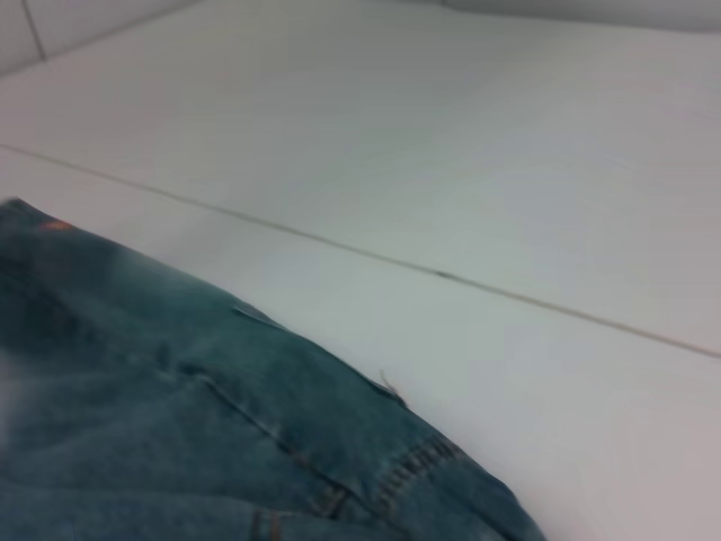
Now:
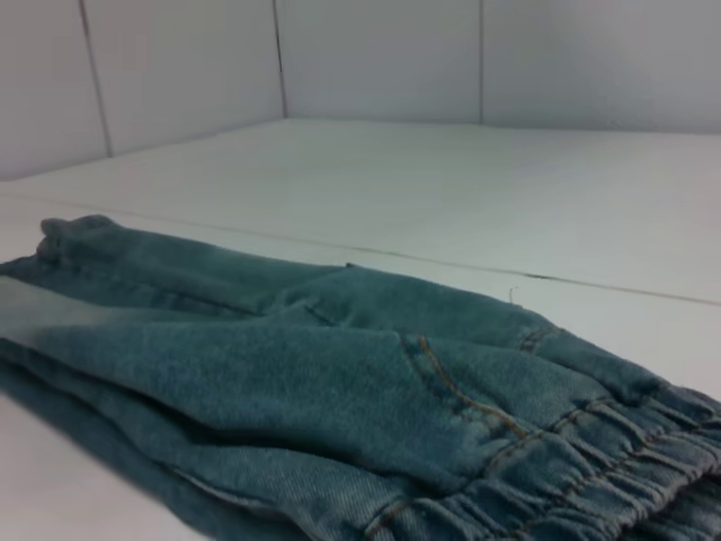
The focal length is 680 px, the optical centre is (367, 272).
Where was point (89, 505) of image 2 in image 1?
out of view
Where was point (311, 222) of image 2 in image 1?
[233, 181]
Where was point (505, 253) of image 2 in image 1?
[417, 234]
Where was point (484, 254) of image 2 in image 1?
[396, 236]
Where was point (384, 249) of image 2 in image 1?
[298, 228]
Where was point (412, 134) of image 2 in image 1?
[364, 25]
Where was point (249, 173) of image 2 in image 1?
[182, 93]
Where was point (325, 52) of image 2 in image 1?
out of view
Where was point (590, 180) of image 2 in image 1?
[532, 110]
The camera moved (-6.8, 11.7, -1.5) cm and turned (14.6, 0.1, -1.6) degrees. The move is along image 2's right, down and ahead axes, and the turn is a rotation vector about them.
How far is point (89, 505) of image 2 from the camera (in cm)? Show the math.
Match in image 1: out of view, so can't triangulate
Depth ≈ 26.3 cm
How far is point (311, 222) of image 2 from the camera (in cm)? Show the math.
Match in image 1: (233, 181)
Lens distortion: small
With the camera's turn undone = (233, 181) rotated by (-14.6, -0.1, 1.6) degrees = (232, 351)
Disparity in y = 351 - 222 = 129 px
Pixels from centre = 351 - 272 = 79 px
Depth = (focal length * move down - pixels from centre * move ahead) / disparity = (680 * 11.7 - 79 * (-1.5)) / 129 = (7956 - (-118.5)) / 129 = 8074.5 / 129 = 62.6 cm
